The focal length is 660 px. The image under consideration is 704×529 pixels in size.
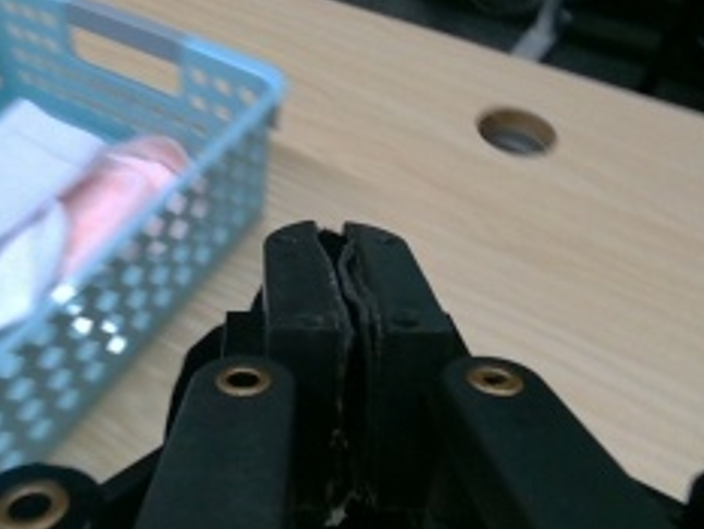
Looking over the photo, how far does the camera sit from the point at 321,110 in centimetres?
42.5

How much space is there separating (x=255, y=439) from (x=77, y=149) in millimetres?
306

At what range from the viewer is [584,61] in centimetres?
167.4

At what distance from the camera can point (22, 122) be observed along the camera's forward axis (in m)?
0.340

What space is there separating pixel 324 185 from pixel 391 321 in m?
0.304

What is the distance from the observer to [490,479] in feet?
0.199

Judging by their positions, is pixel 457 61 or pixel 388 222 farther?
pixel 457 61

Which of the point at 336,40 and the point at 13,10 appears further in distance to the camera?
the point at 336,40

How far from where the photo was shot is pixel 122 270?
0.239 metres

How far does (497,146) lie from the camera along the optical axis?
432 mm

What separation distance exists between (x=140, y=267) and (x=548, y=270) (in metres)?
0.210

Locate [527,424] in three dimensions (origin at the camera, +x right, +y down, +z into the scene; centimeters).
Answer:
(1.7, 1.5, 6.7)

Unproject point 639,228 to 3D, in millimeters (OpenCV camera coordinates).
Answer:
(156, -20, 381)

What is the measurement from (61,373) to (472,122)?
30.0cm

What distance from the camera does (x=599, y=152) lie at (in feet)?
1.384

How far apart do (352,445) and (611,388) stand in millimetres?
257

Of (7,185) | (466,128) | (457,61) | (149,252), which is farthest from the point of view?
(457,61)

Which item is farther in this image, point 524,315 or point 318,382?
point 524,315

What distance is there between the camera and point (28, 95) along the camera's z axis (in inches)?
15.31

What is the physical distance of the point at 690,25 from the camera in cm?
100.9

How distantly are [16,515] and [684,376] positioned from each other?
1.055 ft

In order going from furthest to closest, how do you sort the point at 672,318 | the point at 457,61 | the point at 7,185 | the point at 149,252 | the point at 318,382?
the point at 457,61, the point at 672,318, the point at 7,185, the point at 149,252, the point at 318,382

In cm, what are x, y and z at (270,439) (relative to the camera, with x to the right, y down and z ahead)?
(-0.8, 1.6, 6.1)
